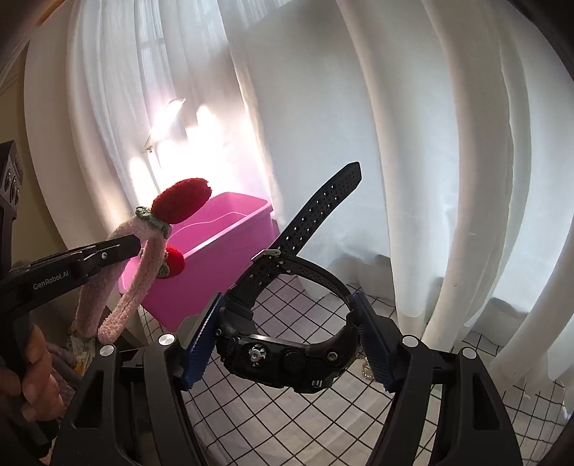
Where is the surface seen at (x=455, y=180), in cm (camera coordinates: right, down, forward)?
(21.8, -8.4, 21.9)

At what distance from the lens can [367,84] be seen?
0.170m

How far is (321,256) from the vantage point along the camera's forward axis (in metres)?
0.400

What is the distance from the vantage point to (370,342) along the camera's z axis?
0.084 metres

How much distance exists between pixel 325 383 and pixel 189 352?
0.061 meters

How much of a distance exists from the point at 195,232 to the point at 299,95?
17.30 inches

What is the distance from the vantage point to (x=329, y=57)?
0.237m

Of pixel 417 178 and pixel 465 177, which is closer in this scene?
pixel 465 177

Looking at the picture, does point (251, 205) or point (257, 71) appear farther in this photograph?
point (251, 205)

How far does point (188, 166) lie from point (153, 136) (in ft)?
0.657

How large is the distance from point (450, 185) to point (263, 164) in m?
0.286

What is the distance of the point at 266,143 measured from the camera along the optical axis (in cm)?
30.8

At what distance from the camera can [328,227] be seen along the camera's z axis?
38.7 centimetres

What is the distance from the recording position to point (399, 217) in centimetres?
22.4

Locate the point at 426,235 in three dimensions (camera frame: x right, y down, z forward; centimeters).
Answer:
(15.6, -1.1, 21.4)

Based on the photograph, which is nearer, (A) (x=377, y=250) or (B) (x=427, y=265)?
(B) (x=427, y=265)

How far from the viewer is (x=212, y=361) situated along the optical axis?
35.5 cm

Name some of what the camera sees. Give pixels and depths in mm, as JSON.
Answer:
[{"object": "counter", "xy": [287, 412], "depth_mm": 255}, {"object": "black watch", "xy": [291, 358], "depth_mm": 87}]
